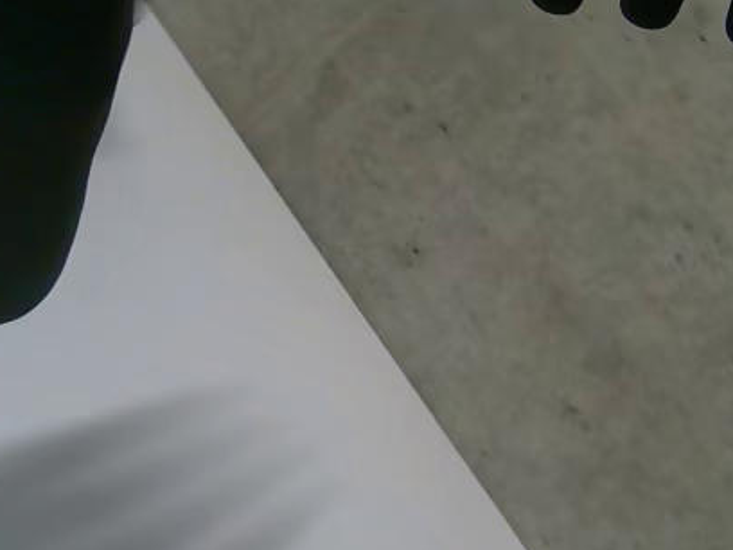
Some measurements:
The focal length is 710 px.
The point at (45, 513) appears at a camera distance of 25.6 centimetres.
The point at (99, 516) appears at a camera distance of 27.4 centimetres.
From the viewpoint of this photo, the point at (151, 536) is 28.8 centimetres away.
The depth of the point at (198, 202) exceeds that of the point at (87, 265) by 16.4 centimetres.
